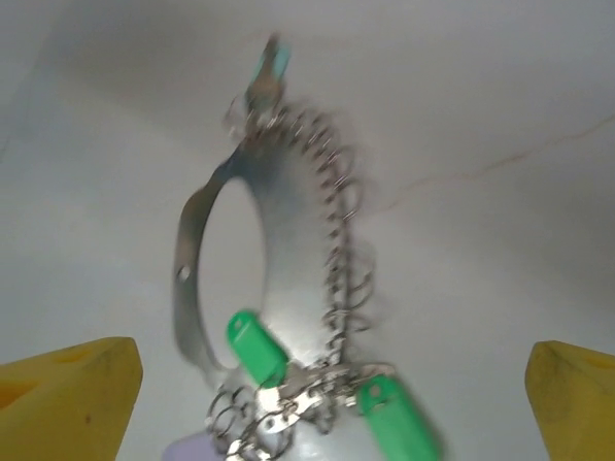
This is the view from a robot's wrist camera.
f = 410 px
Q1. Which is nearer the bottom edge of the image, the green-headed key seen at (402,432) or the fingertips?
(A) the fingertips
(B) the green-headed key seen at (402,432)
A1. (B)

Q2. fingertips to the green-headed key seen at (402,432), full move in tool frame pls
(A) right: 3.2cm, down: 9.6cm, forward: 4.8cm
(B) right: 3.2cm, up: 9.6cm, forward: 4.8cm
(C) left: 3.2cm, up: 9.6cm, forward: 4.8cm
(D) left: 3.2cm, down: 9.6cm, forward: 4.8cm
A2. (A)

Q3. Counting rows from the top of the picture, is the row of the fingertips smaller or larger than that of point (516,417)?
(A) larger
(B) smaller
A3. (B)

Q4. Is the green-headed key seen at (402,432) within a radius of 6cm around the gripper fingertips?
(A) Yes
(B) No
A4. (B)

